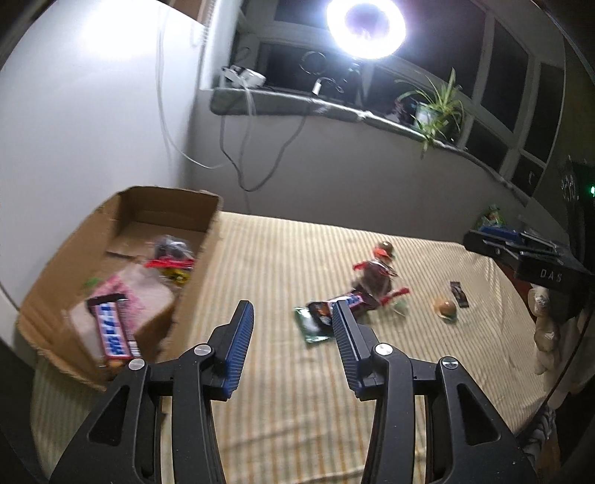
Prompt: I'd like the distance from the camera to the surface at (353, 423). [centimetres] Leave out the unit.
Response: 15.4

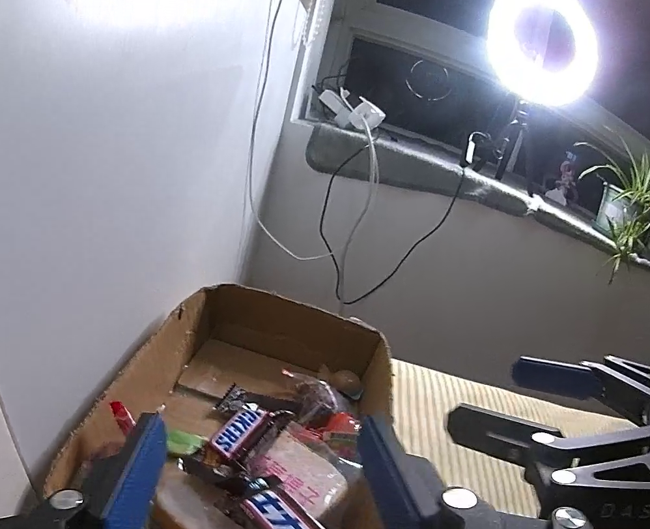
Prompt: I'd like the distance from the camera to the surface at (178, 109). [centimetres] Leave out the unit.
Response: 24.5

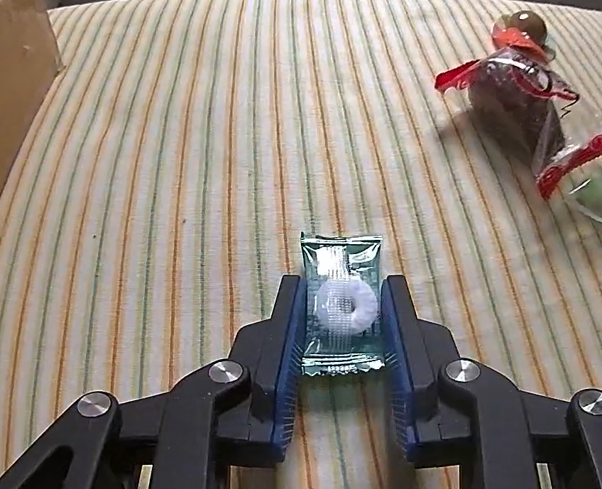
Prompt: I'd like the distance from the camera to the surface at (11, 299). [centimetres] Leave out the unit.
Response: 13.1

